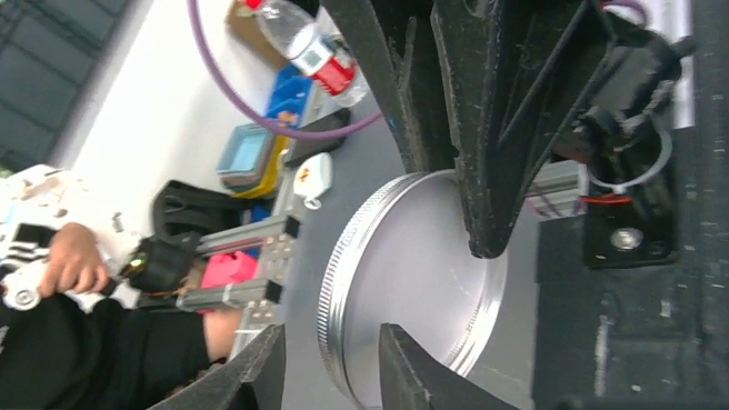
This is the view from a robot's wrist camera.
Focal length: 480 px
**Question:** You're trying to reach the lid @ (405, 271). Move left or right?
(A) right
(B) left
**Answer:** (A)

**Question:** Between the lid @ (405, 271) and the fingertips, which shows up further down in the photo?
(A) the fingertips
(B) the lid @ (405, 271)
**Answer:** (A)

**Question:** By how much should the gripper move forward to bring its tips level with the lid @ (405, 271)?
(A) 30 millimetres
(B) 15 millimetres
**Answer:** (B)

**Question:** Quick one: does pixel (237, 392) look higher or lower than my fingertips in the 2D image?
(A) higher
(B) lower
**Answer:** (B)

